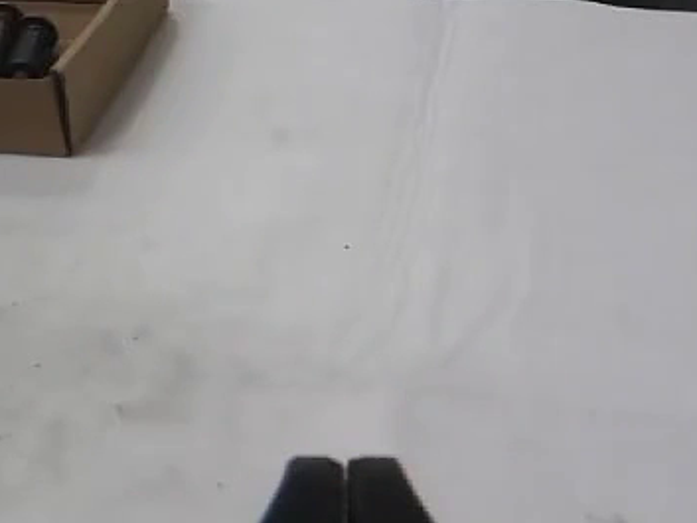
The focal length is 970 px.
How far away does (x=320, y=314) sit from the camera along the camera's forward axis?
34.1 centimetres

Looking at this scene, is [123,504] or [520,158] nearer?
[123,504]

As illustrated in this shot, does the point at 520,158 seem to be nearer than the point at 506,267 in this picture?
No

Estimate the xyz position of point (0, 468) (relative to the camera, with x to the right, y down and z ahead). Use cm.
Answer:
(-10.4, 6.2, 29.0)

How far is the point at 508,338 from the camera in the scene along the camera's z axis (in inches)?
13.10

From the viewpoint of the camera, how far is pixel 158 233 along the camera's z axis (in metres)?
0.377

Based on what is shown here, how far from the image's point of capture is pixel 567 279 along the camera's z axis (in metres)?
0.356

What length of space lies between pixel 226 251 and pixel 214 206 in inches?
1.22

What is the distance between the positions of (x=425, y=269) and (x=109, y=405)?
0.410ft

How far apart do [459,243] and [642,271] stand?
68mm

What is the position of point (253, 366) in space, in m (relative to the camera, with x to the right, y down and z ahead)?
(-0.032, 0.035, 0.323)

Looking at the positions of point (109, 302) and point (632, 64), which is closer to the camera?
point (109, 302)

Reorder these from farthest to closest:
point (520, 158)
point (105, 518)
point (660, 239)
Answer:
1. point (520, 158)
2. point (660, 239)
3. point (105, 518)

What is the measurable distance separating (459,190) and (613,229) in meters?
0.064

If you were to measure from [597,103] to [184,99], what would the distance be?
19.3cm

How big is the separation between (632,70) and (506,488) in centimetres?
26.8

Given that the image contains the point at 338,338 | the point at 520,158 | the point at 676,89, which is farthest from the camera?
the point at 676,89

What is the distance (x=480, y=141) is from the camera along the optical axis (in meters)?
0.430

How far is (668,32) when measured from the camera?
1.665 feet

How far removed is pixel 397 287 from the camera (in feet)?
1.160

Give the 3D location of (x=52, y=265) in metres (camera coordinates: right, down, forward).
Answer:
(-0.111, 0.001, 0.362)

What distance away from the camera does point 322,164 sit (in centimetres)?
41.5

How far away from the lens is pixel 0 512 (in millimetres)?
278
